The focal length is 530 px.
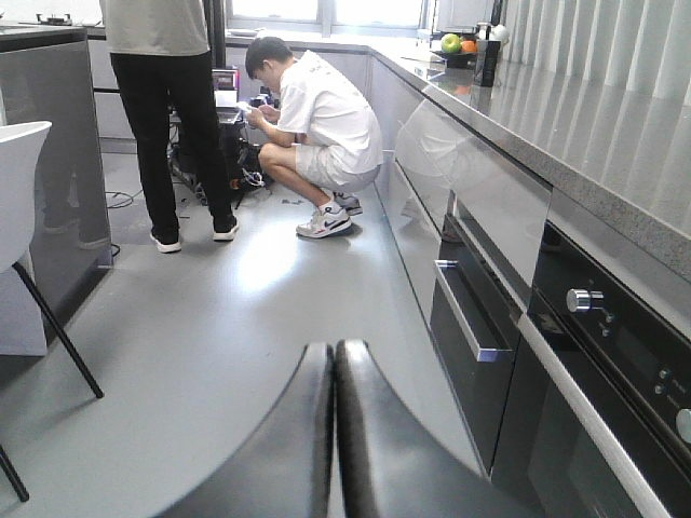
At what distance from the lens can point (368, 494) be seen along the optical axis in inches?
2.69

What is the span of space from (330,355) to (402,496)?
0.151 feet

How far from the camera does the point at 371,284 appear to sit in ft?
7.174

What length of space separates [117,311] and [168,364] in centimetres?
40.0

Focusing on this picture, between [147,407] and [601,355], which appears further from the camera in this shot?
[147,407]

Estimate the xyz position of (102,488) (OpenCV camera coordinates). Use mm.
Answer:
(-543, 595, 1269)

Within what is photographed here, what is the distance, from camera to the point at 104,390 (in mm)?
1584

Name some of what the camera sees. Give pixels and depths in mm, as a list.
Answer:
- grey floor (217, 357): 1730 mm
- black oven (615, 357): 685 mm

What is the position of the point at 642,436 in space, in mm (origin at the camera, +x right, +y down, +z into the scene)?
(351, 227, 608)

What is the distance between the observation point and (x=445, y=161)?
1.487 metres

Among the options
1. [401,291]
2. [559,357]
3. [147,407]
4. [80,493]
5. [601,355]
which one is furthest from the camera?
[401,291]

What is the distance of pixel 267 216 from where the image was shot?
2842 mm

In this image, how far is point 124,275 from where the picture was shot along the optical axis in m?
2.203

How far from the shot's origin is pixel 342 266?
7.679 feet

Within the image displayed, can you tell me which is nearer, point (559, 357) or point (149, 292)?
point (559, 357)

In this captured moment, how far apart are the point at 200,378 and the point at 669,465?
1.336 meters

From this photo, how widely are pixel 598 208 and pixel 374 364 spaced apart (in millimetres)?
697

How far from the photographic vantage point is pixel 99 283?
2.137 m
